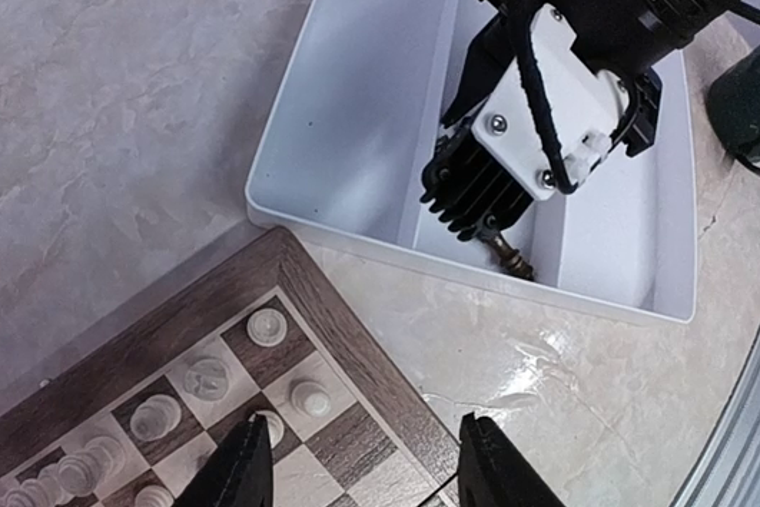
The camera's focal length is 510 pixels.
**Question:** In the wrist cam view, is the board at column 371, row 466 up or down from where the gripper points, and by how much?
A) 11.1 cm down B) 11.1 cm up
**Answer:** A

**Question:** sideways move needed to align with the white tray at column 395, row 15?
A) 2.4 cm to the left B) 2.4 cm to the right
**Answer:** B

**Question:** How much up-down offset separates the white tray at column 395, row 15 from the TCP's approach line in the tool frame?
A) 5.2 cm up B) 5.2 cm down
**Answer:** A

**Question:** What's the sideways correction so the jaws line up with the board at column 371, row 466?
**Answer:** 0.5 cm to the right

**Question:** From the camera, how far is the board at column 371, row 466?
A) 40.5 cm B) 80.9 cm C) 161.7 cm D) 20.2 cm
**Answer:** D

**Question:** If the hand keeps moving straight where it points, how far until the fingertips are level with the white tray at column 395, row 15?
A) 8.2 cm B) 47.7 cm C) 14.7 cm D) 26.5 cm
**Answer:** D

